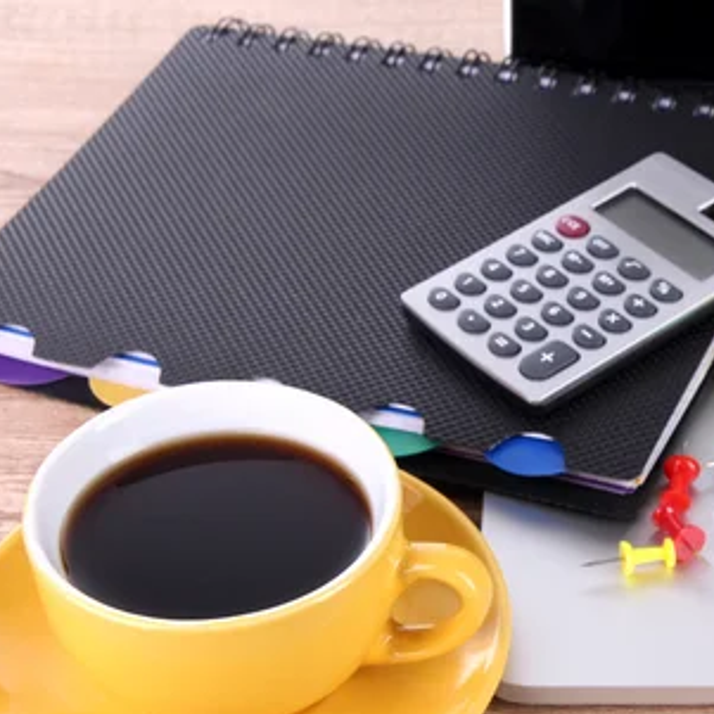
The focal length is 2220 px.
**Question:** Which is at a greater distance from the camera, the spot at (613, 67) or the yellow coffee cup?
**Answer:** The spot at (613, 67).

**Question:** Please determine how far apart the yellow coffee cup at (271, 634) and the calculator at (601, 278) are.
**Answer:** Approx. 0.150 meters.

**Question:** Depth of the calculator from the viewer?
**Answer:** Approx. 0.545 meters.

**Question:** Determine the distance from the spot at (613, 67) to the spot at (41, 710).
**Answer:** Approx. 0.254 meters.

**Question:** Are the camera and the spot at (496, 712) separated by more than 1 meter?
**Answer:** No.

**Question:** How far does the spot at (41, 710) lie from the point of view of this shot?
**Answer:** Approx. 0.460 meters.

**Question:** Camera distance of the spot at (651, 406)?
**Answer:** Approx. 0.519 meters.

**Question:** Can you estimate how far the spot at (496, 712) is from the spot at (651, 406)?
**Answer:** Approx. 0.084 meters.

